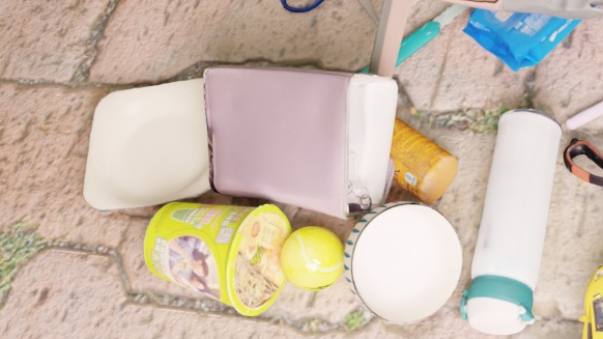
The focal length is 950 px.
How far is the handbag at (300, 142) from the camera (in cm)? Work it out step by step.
Opposite edges: (207, 136), (392, 136)
Actual span parallel to the image plane: about 19.2 cm
Apparent span = 392 - 207 = 185 px
Depth = focal length * actual span / apparent span = 950 * 19.2 / 185 = 98.6 cm
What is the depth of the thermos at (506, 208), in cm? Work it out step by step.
Opposite edges: (528, 110), (493, 334)
Actual span parallel to the image plane: about 22.5 cm
Apparent span = sqrt((528 - 493)^2 + (334 - 110)^2) = 227 px
Depth = focal length * actual span / apparent span = 950 * 22.5 / 227 = 94.2 cm
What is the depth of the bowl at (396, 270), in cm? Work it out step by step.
Opposite edges: (403, 202), (403, 324)
Actual span parallel to the image plane: about 12.0 cm
Apparent span = 324 - 202 = 122 px
Depth = focal length * actual span / apparent span = 950 * 12.0 / 122 = 93.4 cm
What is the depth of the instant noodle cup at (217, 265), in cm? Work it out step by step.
Opposite edges: (144, 237), (288, 237)
Actual span parallel to the image plane: about 14.6 cm
Apparent span = 288 - 144 = 144 px
Depth = focal length * actual span / apparent span = 950 * 14.6 / 144 = 96.3 cm
